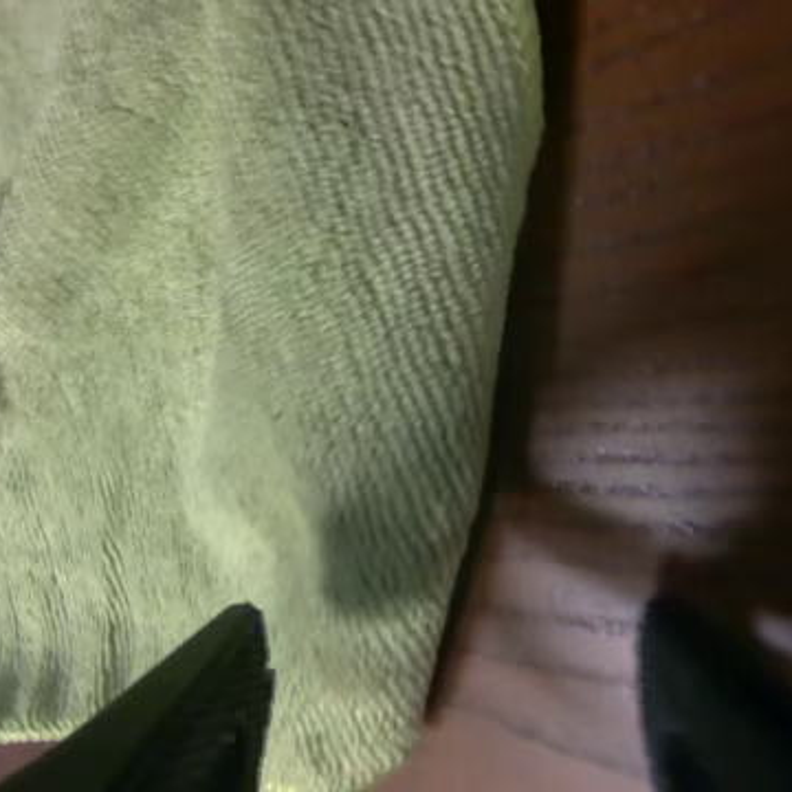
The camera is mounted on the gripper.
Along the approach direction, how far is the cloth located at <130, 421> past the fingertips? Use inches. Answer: About 2.3 in.
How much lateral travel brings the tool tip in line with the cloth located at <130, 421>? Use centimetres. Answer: 6.4 cm to the left, roughly.
